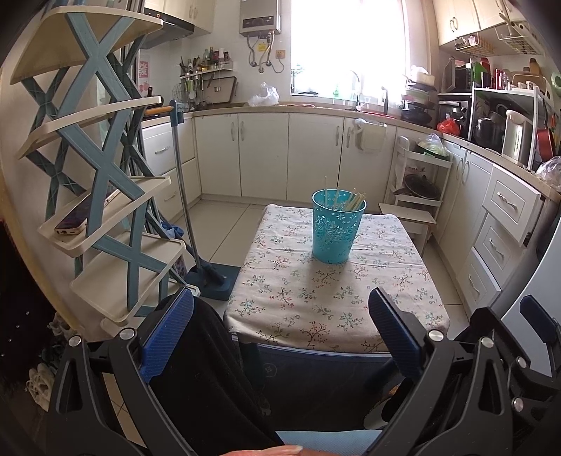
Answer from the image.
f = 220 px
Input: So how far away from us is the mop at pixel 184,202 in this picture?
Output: 26.9 inches, roughly.
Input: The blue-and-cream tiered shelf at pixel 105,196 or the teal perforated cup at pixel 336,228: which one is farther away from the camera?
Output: I'd go with the teal perforated cup.
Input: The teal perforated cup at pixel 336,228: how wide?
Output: It measures about 4.5 inches.
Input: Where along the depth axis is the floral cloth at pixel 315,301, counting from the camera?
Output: It's roughly 17.0 inches from the lens.
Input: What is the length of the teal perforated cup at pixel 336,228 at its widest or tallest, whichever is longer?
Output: Best guess, 7.7 inches.
